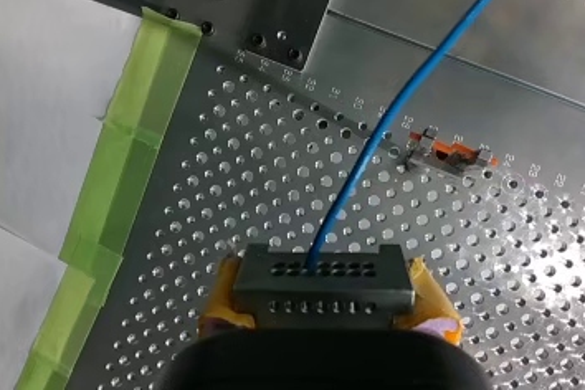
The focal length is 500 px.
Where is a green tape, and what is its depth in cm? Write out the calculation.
Pixel: (149, 88)
Edge pixels: (80, 197), (135, 217)
Size in the image = √((135 − 80)² + (217 − 197)²) = 59 px
True size ≈ 4.8 cm
Depth = focal length × true size / size in the image = 500 × 4.8 / 59 = 40.7 cm
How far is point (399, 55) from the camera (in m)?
0.377
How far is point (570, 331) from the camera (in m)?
0.376
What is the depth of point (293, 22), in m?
0.380
